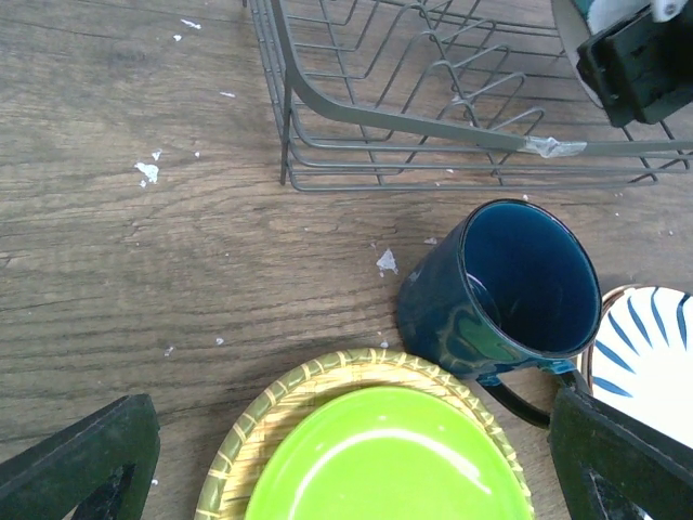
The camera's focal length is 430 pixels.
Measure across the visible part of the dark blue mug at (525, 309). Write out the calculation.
True size ≈ 9.3 cm
Opposite edges: (429, 252), (587, 346)
Apparent size = √((587 − 429)² + (346 − 252)²) = 184 px
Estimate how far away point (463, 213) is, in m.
0.34
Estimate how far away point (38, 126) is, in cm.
25.0
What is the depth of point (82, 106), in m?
0.26
